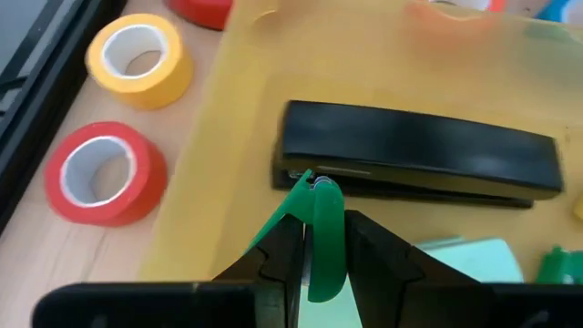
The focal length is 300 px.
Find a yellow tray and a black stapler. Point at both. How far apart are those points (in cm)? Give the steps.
Yellow tray: at (246, 137), depth ≈ 17.9 cm
Black stapler: at (414, 159), depth ≈ 12.9 cm
Offset across the image ≈ 8.3 cm
Depth offset = 17.9 - 12.9 = 5.0 cm
Total distance = sqrt(offset across the image^2 + depth offset^2) = sqrt(8.3^2 + 5.0^2) = 9.7 cm
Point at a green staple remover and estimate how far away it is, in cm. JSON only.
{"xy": [321, 239], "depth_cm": 9.4}
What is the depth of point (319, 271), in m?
0.09
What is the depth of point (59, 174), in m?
0.16
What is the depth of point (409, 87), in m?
0.20
